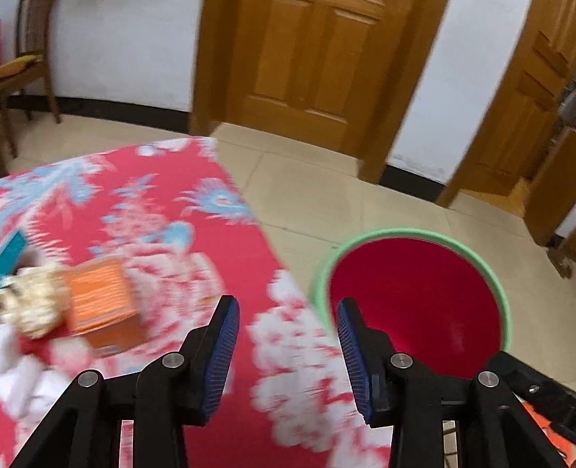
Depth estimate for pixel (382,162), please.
134.0 cm
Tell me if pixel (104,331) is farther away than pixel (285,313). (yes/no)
No
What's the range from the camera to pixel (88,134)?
127.5 cm
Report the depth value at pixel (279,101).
143.8 cm
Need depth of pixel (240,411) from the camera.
16.8 cm
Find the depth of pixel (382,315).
47.3 cm
